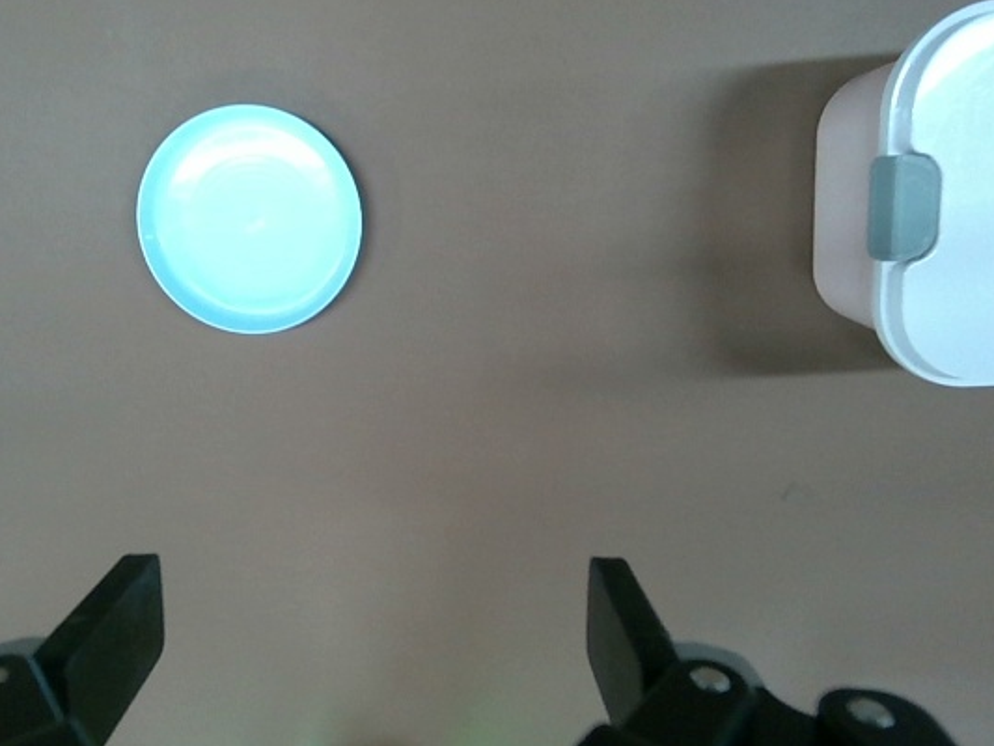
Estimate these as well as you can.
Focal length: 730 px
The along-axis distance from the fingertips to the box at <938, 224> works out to 286 mm.
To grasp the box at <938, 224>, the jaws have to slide right.
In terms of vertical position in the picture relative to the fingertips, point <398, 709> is further down.
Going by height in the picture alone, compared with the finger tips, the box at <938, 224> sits higher.
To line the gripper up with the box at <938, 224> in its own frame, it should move 328 mm right and 99 mm up.
